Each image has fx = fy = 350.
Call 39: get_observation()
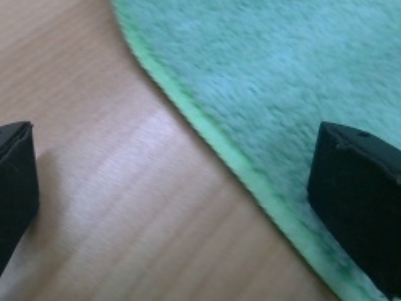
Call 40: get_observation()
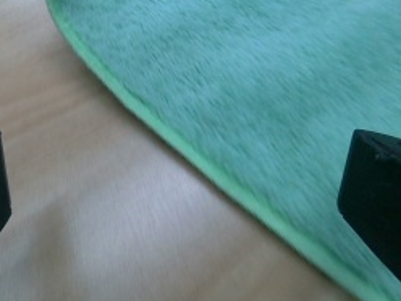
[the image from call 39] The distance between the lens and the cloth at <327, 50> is 5 in.
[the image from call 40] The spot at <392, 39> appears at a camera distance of 6 in.
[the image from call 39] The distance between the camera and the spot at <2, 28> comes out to 4 in.
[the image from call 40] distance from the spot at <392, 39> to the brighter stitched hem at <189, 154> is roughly 4 in
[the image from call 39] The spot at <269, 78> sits 5 in from the camera.
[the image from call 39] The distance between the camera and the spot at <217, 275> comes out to 4 in.
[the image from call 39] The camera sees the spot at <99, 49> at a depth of 5 in.
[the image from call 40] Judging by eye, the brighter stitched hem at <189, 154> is 5 in from the camera.
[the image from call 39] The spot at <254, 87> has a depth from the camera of 5 in.
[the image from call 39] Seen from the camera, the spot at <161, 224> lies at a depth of 4 in.
